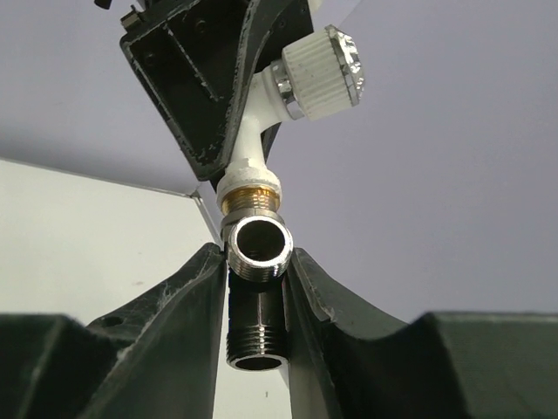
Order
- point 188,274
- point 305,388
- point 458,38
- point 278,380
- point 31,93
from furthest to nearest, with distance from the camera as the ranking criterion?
point 278,380, point 458,38, point 31,93, point 188,274, point 305,388

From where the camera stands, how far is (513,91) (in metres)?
0.633

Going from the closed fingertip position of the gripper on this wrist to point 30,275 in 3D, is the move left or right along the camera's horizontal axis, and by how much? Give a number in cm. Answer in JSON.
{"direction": "left", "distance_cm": 36.1}

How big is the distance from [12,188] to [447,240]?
762 millimetres

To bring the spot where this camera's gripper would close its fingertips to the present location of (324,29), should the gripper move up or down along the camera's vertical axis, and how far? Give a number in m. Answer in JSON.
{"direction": "up", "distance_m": 0.094}

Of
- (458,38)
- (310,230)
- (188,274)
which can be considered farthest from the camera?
(310,230)

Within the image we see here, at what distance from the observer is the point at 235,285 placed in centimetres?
12.2

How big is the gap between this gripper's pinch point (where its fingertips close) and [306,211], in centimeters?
71.4

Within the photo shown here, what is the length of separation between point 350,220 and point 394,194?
104 millimetres

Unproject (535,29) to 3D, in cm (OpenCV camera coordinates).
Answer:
(41.5, -29.2, 62.3)

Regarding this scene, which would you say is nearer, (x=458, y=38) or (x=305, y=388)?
(x=305, y=388)

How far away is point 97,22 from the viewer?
60.0cm

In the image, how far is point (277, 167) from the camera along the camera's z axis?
3.036 feet

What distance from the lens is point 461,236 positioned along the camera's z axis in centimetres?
66.2

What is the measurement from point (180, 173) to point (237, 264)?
0.923 meters

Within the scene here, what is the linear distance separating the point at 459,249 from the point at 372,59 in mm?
422

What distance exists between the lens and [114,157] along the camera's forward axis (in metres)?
0.843

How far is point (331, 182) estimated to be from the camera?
0.829m

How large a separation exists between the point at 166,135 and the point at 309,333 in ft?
2.836

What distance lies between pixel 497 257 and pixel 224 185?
62.0cm

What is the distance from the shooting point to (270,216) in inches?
5.07

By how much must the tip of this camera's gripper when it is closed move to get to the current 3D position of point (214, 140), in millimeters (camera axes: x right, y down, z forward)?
(-18, -47, 10)

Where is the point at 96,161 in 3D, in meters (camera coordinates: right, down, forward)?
(-0.412, -0.107, 0.826)

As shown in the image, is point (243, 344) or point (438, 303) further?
point (438, 303)

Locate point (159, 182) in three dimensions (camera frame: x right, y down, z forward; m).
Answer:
(-0.318, -0.071, 0.988)

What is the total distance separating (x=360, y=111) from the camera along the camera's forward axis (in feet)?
2.632

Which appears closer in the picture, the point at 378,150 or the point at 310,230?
the point at 378,150
